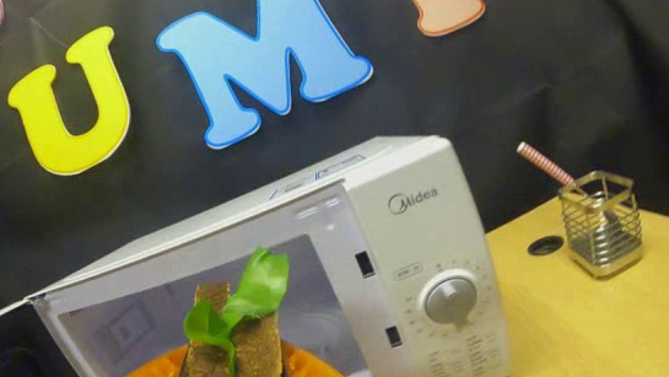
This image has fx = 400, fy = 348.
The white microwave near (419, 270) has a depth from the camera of 10.2 inches.
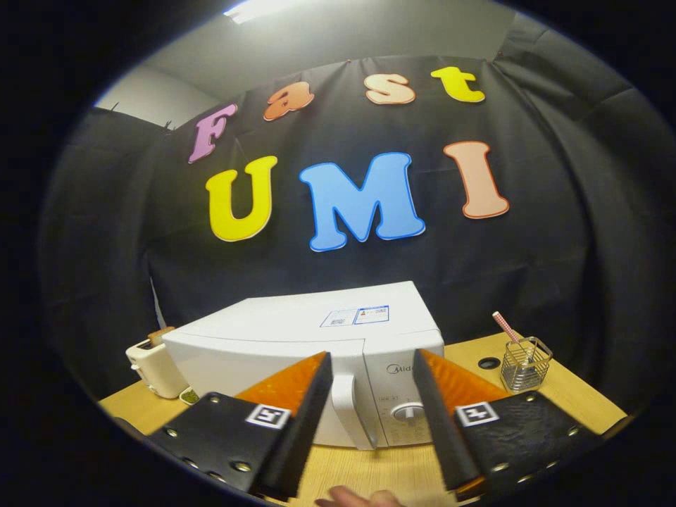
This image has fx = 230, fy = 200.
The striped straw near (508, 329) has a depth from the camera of 11.9 inches.
